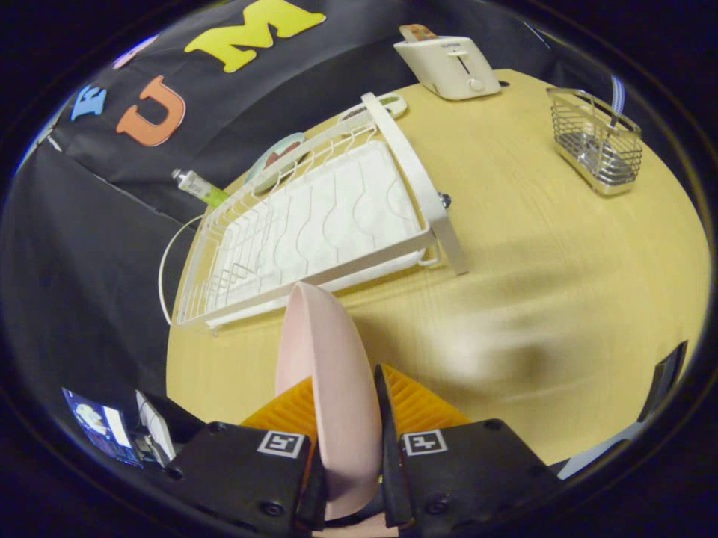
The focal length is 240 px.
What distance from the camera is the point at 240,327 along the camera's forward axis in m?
0.324

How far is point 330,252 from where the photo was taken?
27.1 centimetres

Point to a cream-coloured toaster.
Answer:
(451, 65)

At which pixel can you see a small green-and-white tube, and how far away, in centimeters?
(198, 186), 47.3 centimeters

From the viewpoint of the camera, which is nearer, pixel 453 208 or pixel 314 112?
pixel 453 208

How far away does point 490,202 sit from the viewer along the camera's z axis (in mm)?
203

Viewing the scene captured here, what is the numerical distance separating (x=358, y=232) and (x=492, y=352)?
0.191 m

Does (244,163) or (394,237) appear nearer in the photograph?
(394,237)

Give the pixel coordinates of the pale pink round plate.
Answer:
[328, 366]

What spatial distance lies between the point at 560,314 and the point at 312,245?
0.902 ft

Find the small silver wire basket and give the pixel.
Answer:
[595,143]

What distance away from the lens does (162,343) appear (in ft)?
2.217

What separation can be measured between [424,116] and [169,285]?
1077 mm

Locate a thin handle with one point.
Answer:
(615,101)

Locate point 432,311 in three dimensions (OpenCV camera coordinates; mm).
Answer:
(61, 39, 189)

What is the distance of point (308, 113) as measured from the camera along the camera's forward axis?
564mm

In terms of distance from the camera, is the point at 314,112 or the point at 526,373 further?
the point at 314,112

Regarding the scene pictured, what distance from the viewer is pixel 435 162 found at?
0.862 ft

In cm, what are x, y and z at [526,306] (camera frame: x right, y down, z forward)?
(12.8, 3.2, 15.0)

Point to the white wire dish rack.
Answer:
(313, 231)

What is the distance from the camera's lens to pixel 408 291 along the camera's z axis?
20.8 cm

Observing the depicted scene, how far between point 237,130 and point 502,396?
90.4cm

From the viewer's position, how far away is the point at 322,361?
9.2 cm
